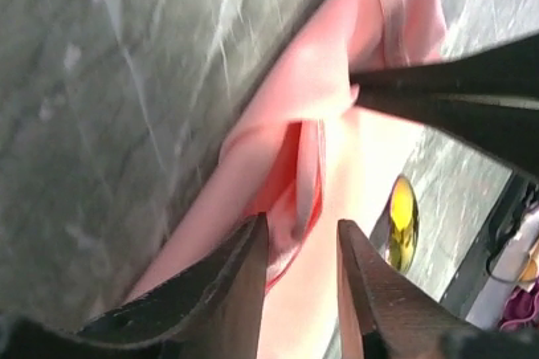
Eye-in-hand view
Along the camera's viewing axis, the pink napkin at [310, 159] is fifteen centimetres out.
